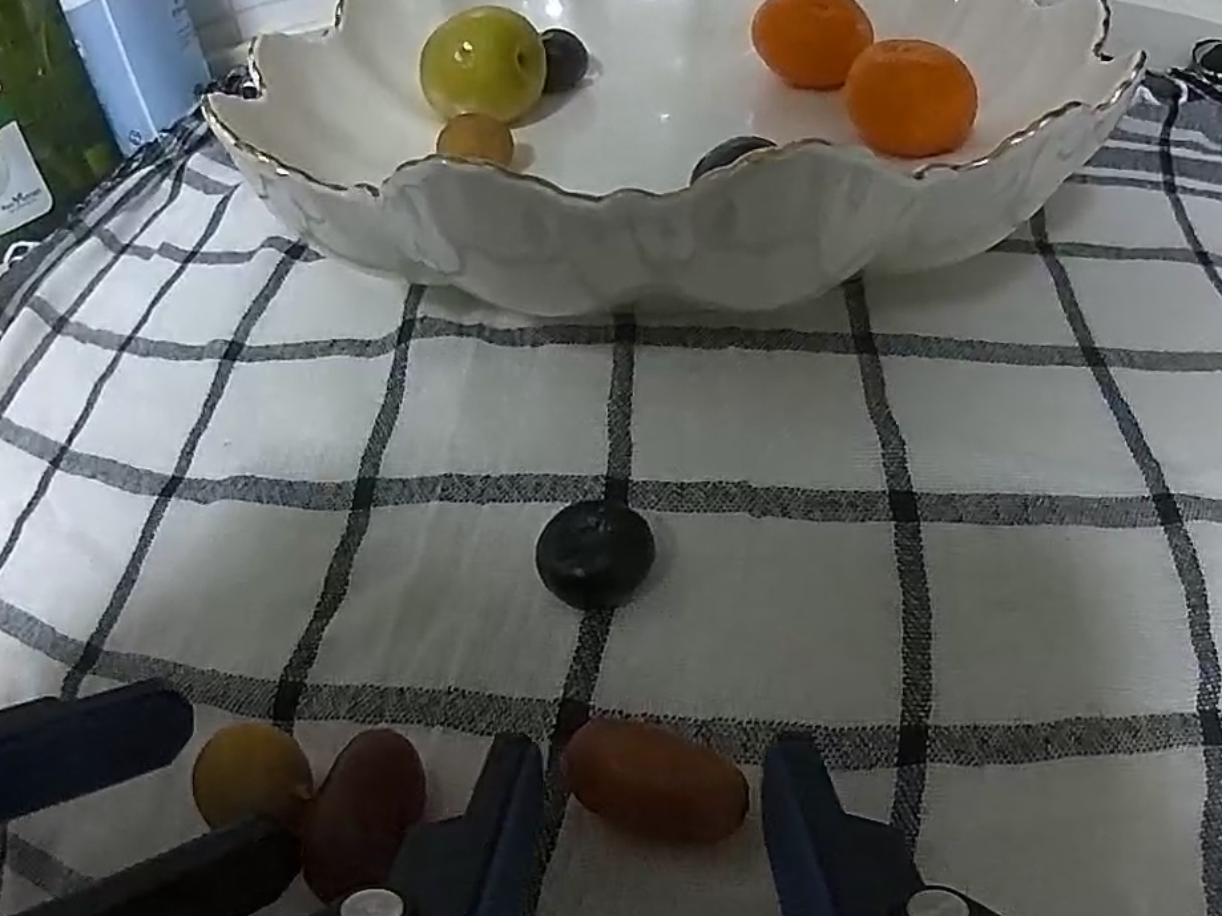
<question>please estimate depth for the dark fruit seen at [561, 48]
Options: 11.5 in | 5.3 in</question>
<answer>11.5 in</answer>
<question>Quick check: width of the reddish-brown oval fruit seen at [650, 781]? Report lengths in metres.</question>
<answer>0.017 m.</answer>
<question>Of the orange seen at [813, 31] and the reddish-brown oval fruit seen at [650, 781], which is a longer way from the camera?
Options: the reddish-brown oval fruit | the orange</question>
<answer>the orange</answer>
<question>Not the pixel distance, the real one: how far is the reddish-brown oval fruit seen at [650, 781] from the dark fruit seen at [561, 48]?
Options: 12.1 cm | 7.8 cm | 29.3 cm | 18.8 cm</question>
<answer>29.3 cm</answer>
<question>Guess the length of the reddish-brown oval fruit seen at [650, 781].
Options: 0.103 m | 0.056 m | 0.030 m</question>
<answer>0.030 m</answer>
